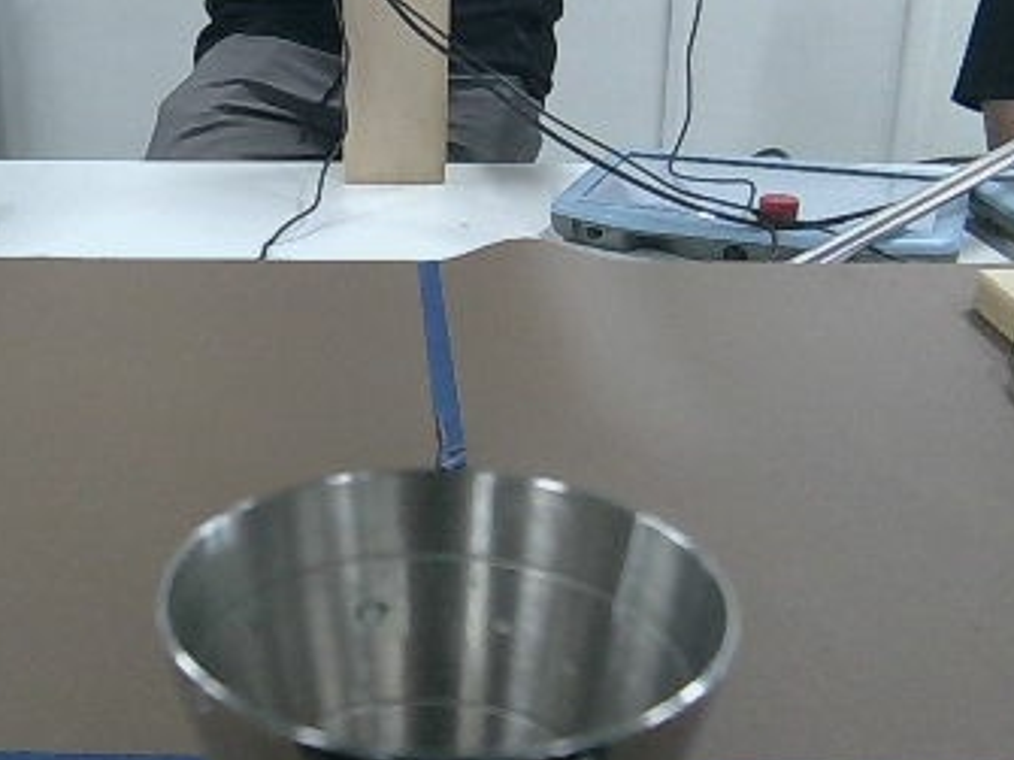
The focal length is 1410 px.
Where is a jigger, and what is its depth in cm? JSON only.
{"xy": [452, 676], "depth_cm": 21.3}
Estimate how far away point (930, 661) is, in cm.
35.8
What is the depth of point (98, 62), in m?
2.551
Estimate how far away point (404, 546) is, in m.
0.214
